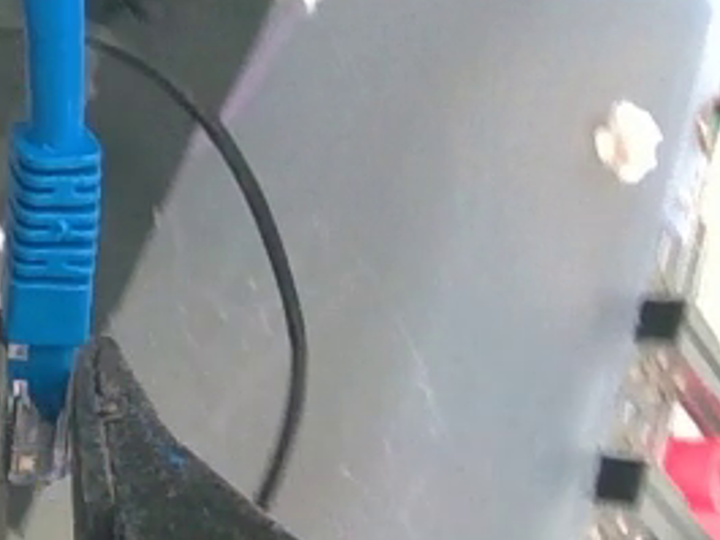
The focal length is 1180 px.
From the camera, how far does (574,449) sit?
0.722 m

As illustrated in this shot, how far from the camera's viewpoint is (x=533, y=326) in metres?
0.681

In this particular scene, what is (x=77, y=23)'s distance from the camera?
11.0cm

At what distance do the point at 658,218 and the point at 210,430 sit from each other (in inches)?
17.15

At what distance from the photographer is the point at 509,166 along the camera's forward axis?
0.657 metres

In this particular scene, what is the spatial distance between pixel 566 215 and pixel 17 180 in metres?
0.617

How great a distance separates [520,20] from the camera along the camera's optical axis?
2.187ft

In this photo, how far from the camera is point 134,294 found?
16.92 inches

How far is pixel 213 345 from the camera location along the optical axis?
0.466m

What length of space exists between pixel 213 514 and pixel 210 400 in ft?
1.253

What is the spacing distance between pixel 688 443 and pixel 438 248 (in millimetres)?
322

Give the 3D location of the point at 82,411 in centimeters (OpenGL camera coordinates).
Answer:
(-2.6, -1.3, -10.9)

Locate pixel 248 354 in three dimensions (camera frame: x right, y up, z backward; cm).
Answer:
(-4.6, -3.4, -48.3)

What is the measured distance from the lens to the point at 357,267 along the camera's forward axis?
54.6 centimetres

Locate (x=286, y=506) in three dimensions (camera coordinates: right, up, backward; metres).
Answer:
(-0.032, -0.099, -0.506)

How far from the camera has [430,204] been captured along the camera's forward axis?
0.594 meters

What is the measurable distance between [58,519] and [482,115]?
331 mm
